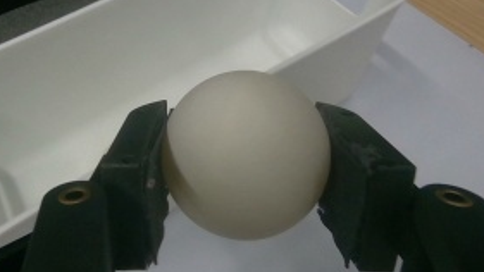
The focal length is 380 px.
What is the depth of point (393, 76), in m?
0.28
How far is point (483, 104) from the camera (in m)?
0.26
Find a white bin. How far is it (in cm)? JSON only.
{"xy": [278, 6], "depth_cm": 28.8}
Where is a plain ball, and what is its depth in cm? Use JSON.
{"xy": [245, 160], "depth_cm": 7.9}
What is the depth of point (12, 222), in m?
0.12
